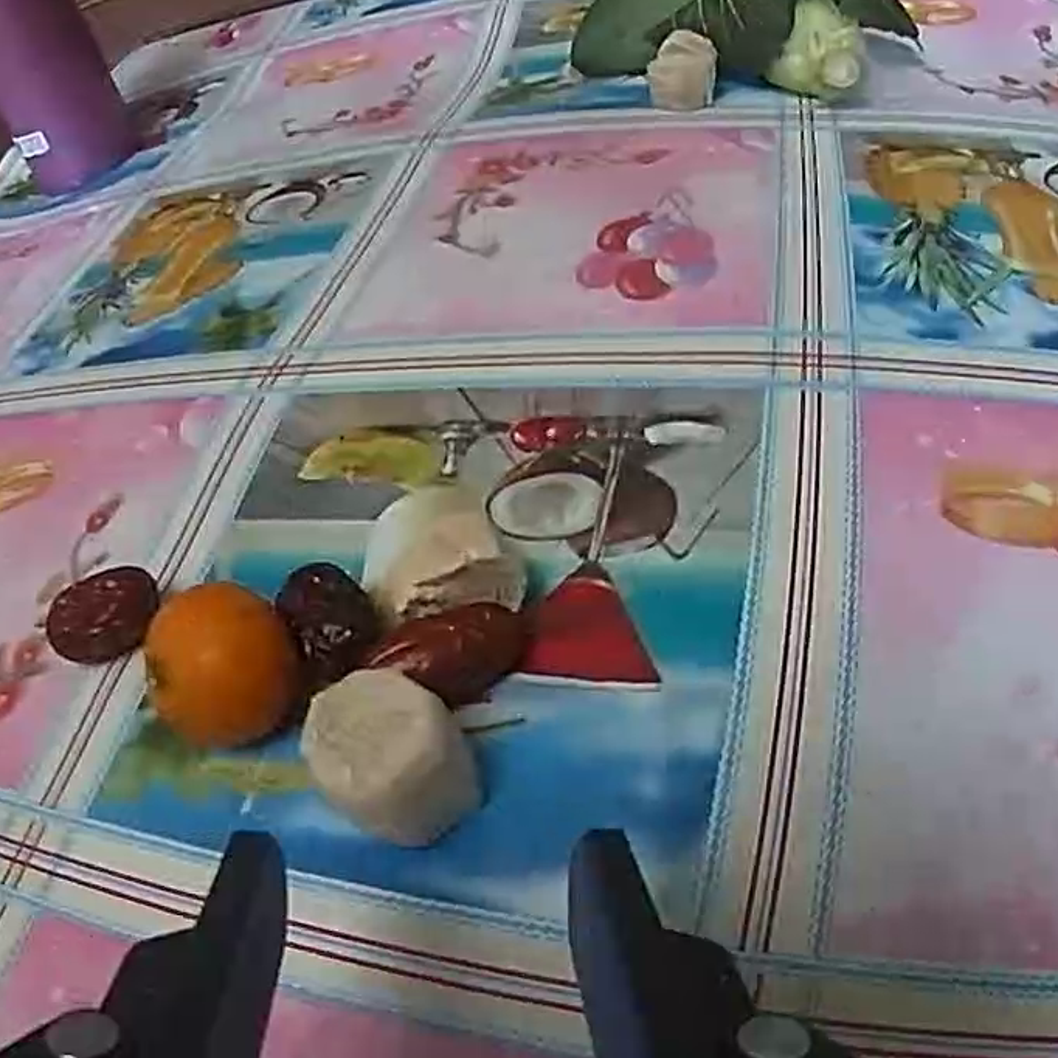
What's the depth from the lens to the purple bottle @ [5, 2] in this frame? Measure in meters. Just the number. 0.363
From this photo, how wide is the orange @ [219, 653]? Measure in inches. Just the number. 1.1
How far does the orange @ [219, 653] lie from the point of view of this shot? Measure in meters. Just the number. 0.169
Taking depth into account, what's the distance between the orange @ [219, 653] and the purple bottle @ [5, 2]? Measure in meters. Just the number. 0.402
